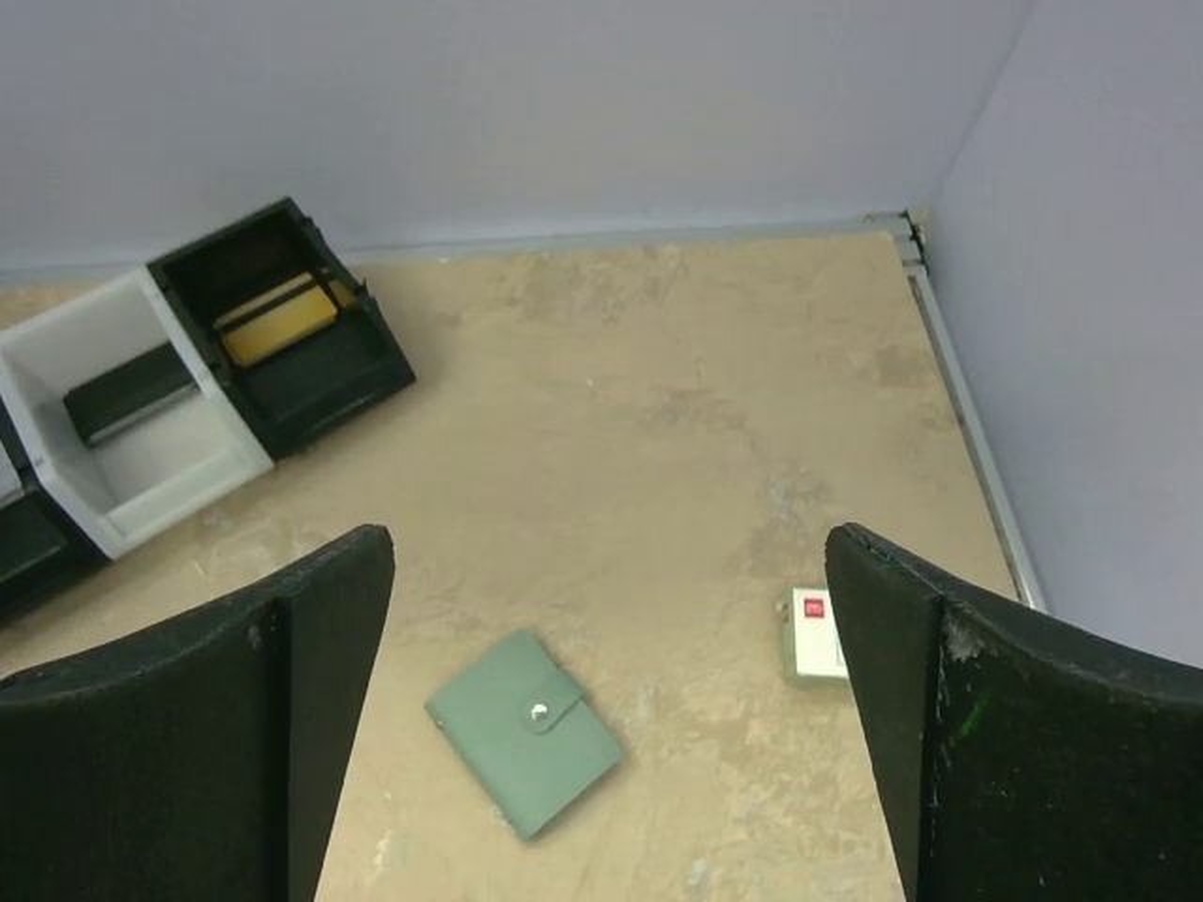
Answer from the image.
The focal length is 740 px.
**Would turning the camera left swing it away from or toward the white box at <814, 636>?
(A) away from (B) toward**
(A) away from

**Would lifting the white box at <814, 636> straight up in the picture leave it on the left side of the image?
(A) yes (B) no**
(B) no

